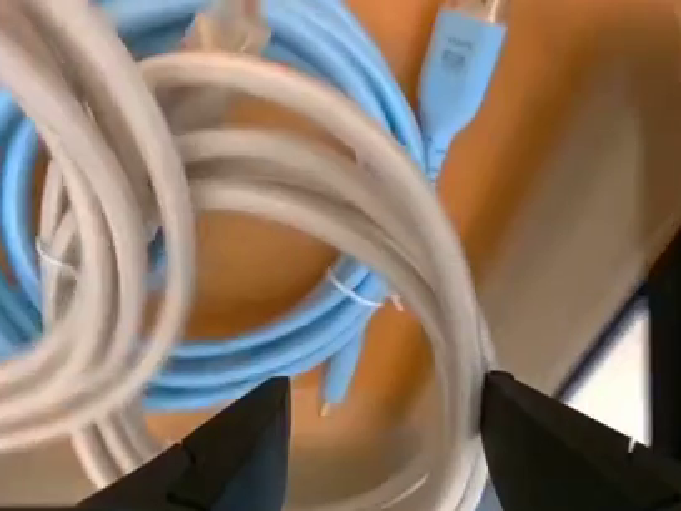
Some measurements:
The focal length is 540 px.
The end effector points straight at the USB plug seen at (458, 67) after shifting 0.9in to the right and 2.5in up.
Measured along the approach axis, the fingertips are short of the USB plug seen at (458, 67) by 2.3in.
